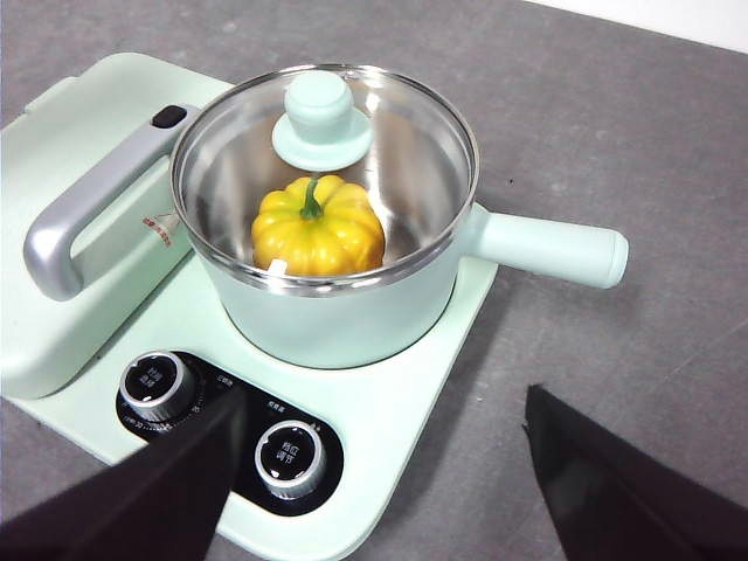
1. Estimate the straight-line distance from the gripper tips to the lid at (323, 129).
16.1cm.
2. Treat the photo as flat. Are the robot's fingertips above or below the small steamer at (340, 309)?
Below.
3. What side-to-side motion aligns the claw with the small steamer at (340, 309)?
2.1cm left.
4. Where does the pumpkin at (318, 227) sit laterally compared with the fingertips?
3.7cm left.
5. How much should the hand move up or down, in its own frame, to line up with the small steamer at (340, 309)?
3.1cm down.
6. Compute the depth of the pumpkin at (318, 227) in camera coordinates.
29.9cm.
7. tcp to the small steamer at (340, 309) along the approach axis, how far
12.2cm.
